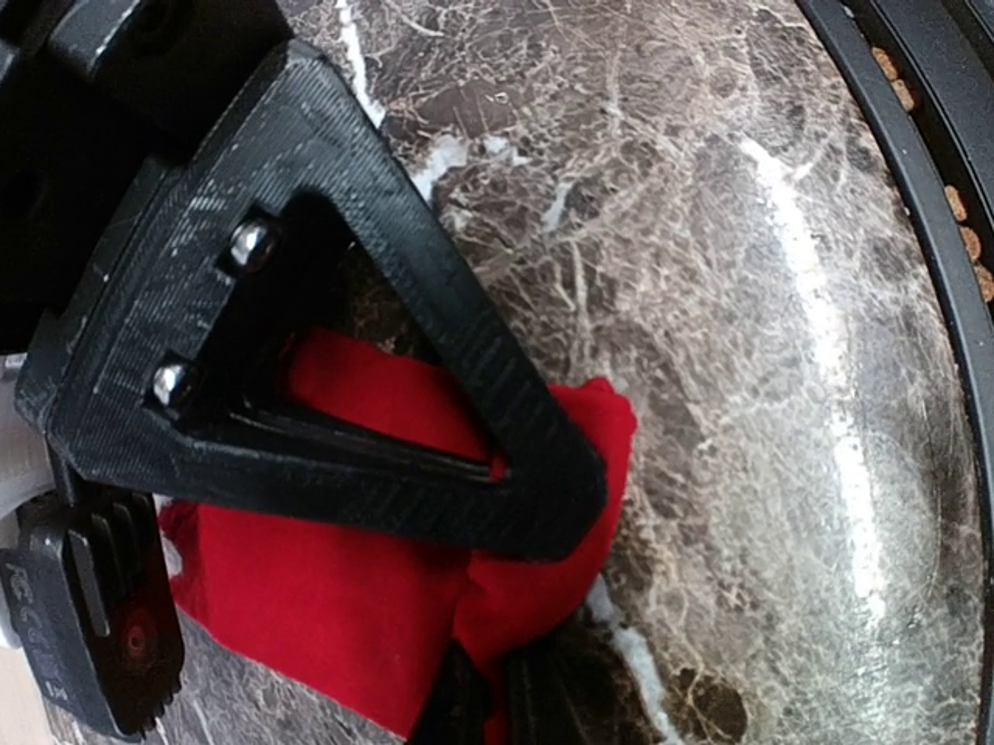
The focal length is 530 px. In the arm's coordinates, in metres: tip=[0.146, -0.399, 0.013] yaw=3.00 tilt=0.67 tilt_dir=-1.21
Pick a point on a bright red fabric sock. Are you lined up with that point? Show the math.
Bright red fabric sock: pixel (353, 612)
Spot straight below the gripper: (509, 639)
Error right in the picture ≈ -0.034 m
Error up in the picture ≈ 0.003 m
Picture right, in the arm's axes = (cos(yaw), sin(yaw)) = (cos(3.00), sin(3.00)) = (-0.990, 0.141)
Picture up, in the arm's axes = (-sin(yaw), cos(yaw)) = (-0.141, -0.990)
Move = error right × picture right + error up × picture up = -0.034 × (-0.990, 0.141) + 0.003 × (-0.141, -0.990) = (0.033, -0.008) m
Goal = tip + move = (0.146, -0.399) + (0.033, -0.008) = (0.179, -0.407) m
Length of the move = √(0.033² + (-0.008)²) = 0.034 m
Lined up (within 0.02 m)? 0.034 ≥ 0.02, so no
